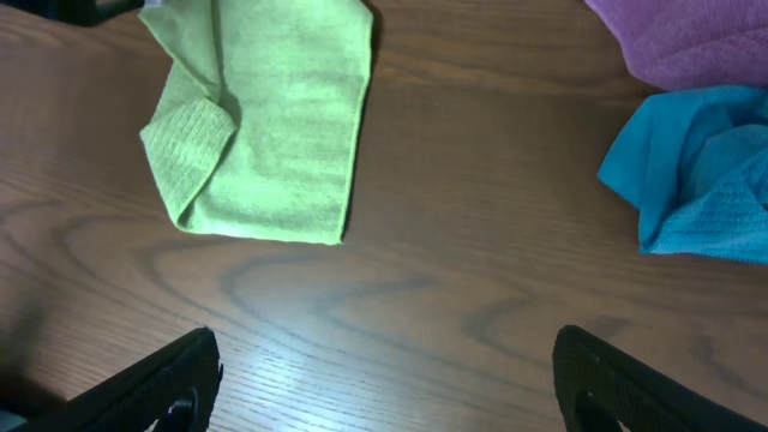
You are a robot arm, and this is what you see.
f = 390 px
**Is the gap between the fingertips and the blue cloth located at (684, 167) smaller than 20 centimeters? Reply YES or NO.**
NO

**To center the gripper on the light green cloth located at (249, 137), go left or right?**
left

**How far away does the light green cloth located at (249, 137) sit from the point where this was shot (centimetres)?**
around 39.6 centimeters

